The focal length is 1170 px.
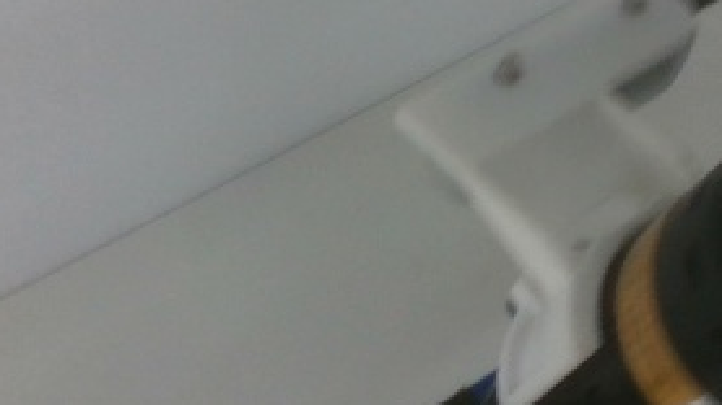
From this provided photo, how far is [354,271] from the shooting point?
701mm

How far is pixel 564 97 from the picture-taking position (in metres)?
0.281

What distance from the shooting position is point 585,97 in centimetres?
28.1

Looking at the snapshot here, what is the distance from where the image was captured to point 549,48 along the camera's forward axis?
11.31 inches

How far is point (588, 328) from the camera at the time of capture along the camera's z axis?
0.251m

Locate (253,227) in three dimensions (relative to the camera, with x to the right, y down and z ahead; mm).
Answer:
(-67, 15, 740)

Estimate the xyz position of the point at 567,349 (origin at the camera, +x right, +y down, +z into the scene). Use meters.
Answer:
(0.045, 0.032, 0.255)

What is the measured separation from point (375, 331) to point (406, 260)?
2.18 inches

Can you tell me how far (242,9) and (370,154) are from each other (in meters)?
0.148

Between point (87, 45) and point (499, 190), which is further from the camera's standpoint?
point (87, 45)

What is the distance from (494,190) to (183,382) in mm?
419

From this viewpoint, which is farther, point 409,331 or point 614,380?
point 409,331

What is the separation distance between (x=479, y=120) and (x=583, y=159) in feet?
0.086

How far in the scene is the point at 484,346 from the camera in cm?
64.9

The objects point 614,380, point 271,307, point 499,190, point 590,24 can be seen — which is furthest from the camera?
point 271,307

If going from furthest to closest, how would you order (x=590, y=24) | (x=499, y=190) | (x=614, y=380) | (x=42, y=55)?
(x=42, y=55) → (x=590, y=24) → (x=499, y=190) → (x=614, y=380)

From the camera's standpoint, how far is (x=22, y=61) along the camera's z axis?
611 millimetres

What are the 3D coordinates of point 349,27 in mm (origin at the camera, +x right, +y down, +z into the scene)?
(-7, -110, 736)

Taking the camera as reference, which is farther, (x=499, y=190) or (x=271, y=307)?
(x=271, y=307)

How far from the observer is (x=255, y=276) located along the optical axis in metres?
0.707

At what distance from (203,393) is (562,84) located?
16.17 inches

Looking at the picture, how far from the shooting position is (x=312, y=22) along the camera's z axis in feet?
2.346

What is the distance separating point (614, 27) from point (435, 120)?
0.053 m
